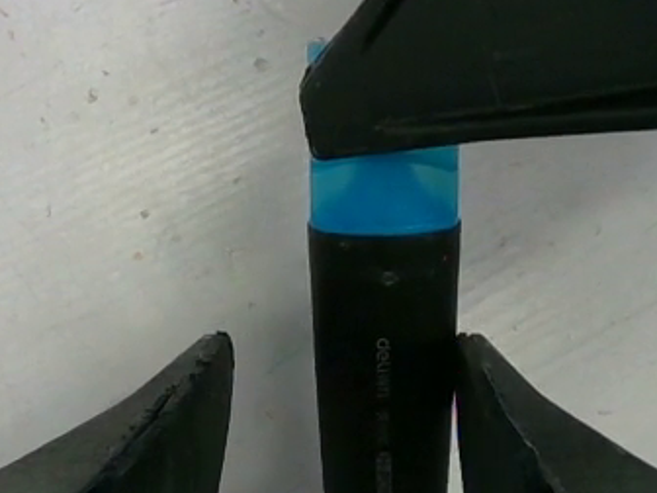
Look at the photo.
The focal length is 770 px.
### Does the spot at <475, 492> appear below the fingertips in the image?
Yes.

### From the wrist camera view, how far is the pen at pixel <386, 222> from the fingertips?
Distance is 3.2cm.

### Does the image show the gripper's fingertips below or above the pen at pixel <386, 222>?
In the image, the gripper's fingertips are below the pen at pixel <386, 222>.

